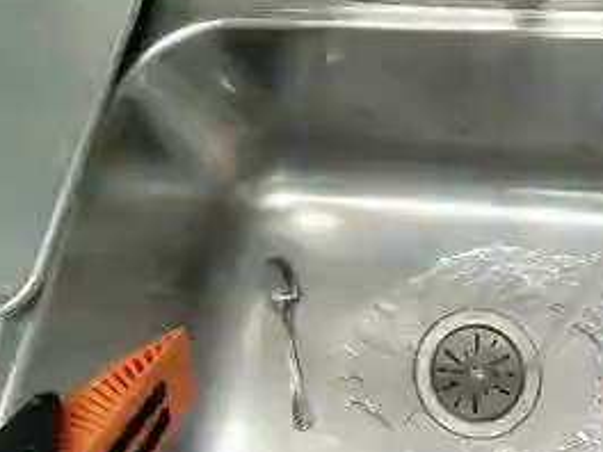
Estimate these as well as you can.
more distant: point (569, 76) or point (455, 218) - Point (455, 218).
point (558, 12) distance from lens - 311 mm.
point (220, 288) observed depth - 504 mm.
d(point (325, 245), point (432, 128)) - 154 mm.
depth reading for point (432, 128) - 419 mm.
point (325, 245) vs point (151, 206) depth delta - 103 mm.
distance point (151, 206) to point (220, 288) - 126 mm.
